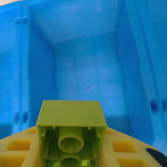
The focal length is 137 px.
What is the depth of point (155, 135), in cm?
13.7
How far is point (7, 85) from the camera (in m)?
0.303
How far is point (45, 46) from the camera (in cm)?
24.4
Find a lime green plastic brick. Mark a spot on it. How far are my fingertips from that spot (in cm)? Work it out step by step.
Where the fingertips would meet: at (70, 132), depth: about 9.4 cm
Lime green plastic brick: at (69, 130), depth: about 6.8 cm
Ahead = object depth - fingertip depth = 6.8 - 9.4 = -2.6 cm
Right of the fingertips: about -0.1 cm
Down from the fingertips: about -1.0 cm
Total distance = sqrt(ahead^2 + right^2 + down^2) = sqrt((-2.6)^2 + (-0.1)^2 + (-1.0)^2) = 2.8 cm
